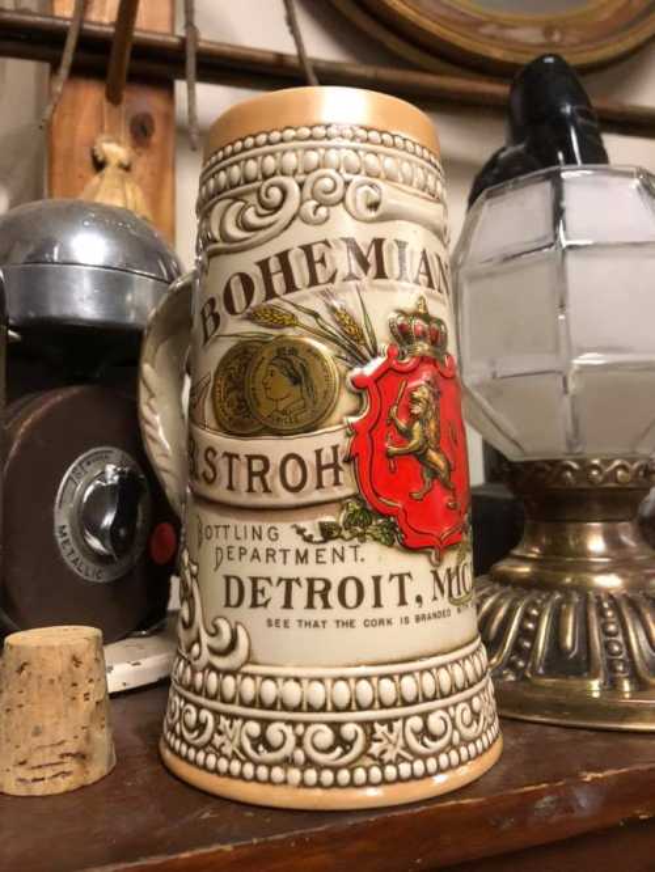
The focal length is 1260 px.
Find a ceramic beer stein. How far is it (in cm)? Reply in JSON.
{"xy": [318, 465], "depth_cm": 29.7}
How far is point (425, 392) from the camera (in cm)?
30.8
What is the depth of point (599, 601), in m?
0.370
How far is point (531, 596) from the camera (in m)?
0.381
